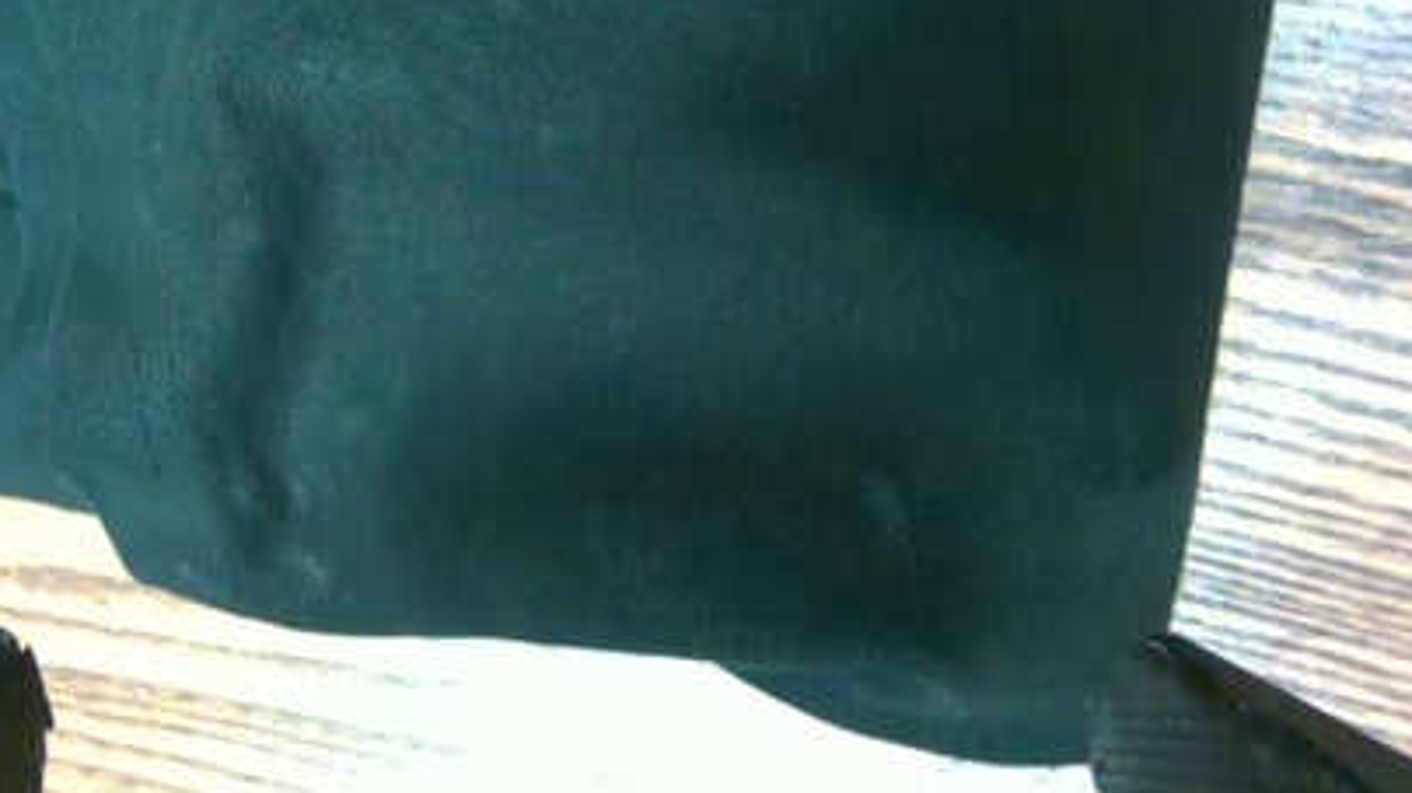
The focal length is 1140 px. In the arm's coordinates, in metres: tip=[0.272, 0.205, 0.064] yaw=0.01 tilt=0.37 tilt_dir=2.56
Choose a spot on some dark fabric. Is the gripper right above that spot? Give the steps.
Dark fabric: at (421, 124)
Spot straight below the gripper: (689, 483)
Offset right in the picture ~ -0.033 m
Offset up in the picture ~ 0.042 m
Picture right, in the arm's axes = (cos(yaw), sin(yaw)) = (cos(0.01), sin(0.01)) = (1.000, 0.010)
Picture up, in the arm's axes = (-sin(yaw), cos(yaw)) = (-0.010, 1.000)
Move = offset right * picture right + offset up * picture up = -0.033 * (1.000, 0.010) + 0.042 * (-0.010, 1.000) = (-0.033, 0.042) m
Goal = tip + move = (0.272, 0.205) + (-0.033, 0.042) = (0.239, 0.247) m
Distance to move = sqrt((-0.033)**2 + 0.042**2) = 0.053 m
Lined up (within 0.02 m)? 0.053 >= 0.02, so no
